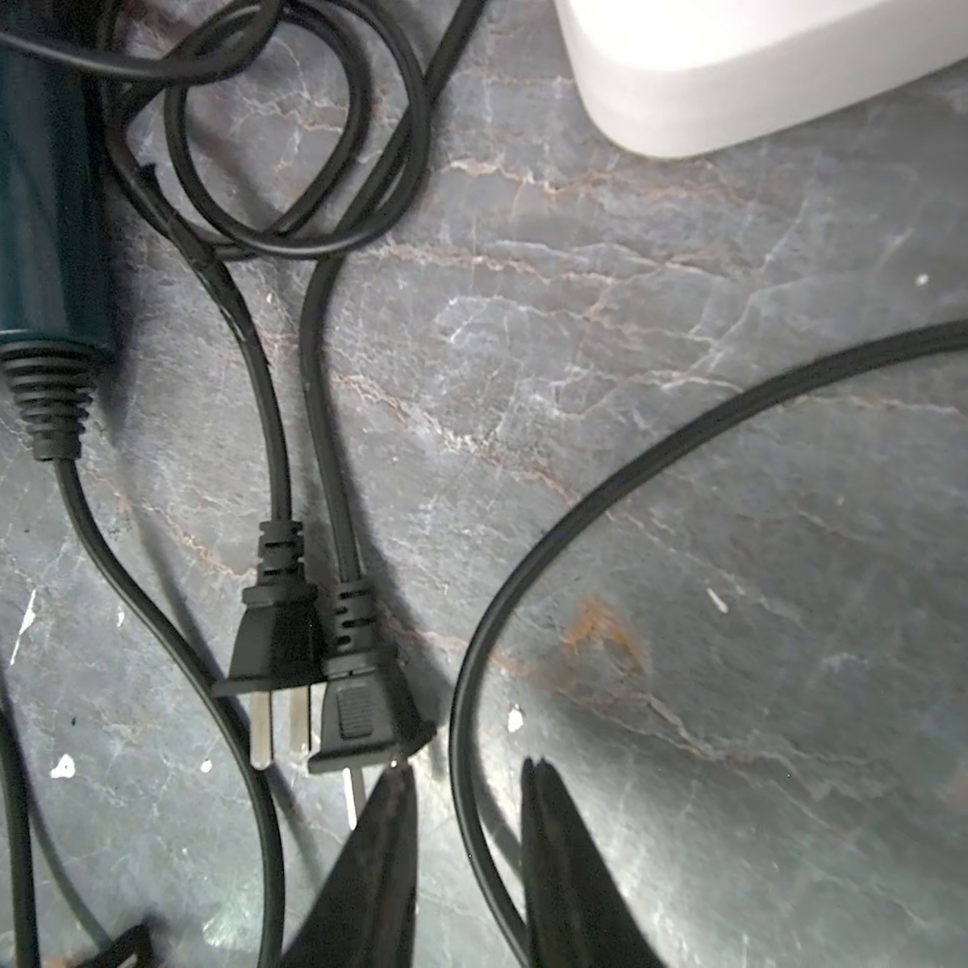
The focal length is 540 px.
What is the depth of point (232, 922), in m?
0.151
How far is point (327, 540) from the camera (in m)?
0.146
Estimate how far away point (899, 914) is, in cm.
10.5
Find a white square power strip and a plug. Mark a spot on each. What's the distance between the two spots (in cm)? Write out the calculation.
White square power strip: pixel (696, 75), depth ≈ 9.8 cm
Plug: pixel (277, 657), depth ≈ 12.6 cm
Difference across the image ≈ 13.7 cm
Depth difference = 12.6 - 9.8 = 2.8 cm
Straight-line distance = √(difference across the image² + depth difference²) = √(13.7² + 2.8²) = 14.0 cm
